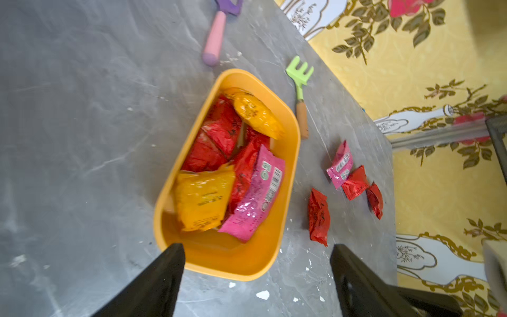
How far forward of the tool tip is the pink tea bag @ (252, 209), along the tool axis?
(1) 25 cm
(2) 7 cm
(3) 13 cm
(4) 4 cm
3

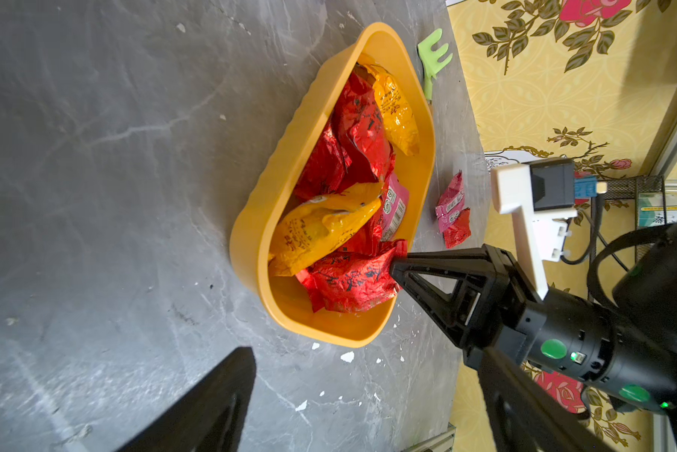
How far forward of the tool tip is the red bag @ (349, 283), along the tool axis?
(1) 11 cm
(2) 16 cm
1

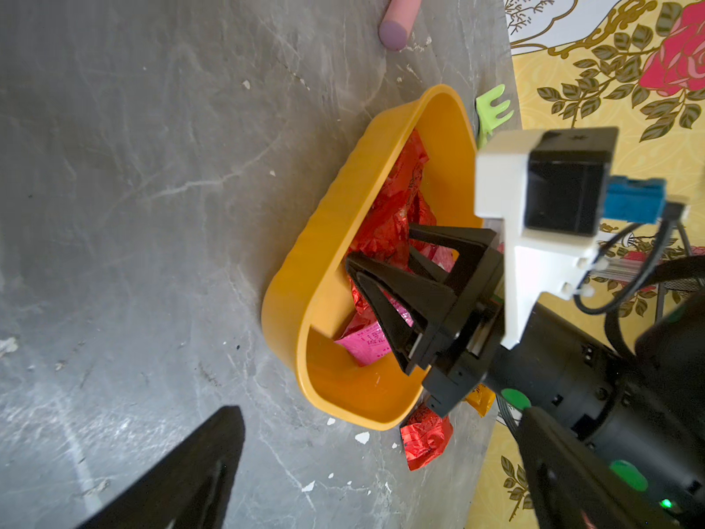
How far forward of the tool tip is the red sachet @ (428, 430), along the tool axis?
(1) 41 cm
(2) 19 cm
2

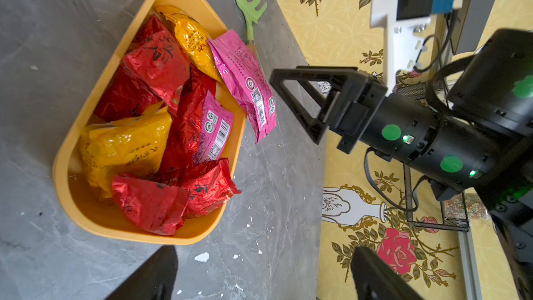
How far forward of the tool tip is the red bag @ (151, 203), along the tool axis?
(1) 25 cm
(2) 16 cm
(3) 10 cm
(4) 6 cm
4

